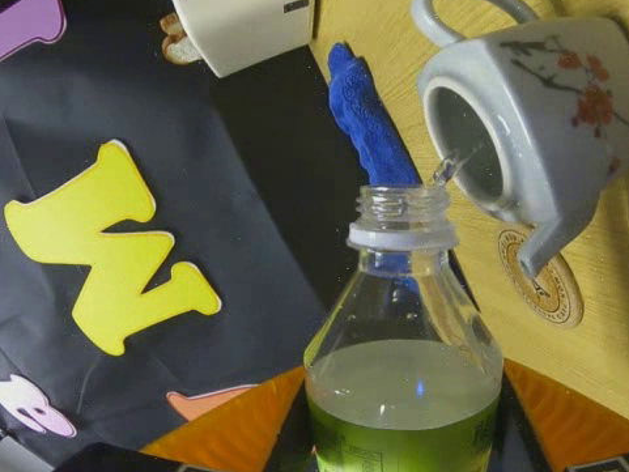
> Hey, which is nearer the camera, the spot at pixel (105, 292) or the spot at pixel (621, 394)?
the spot at pixel (621, 394)
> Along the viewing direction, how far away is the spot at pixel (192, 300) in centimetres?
about 62.4 centimeters
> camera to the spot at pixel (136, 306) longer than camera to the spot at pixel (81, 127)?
yes
